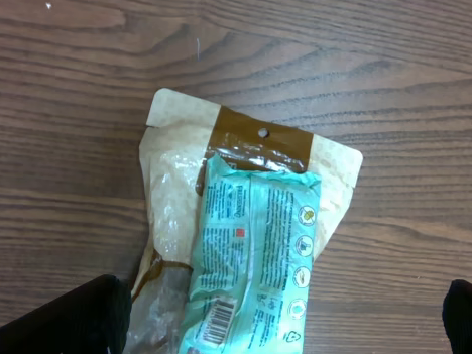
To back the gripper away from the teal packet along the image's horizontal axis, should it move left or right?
Right.
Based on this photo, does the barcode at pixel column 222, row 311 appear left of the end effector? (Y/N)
Y.
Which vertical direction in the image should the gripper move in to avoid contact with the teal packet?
Up.
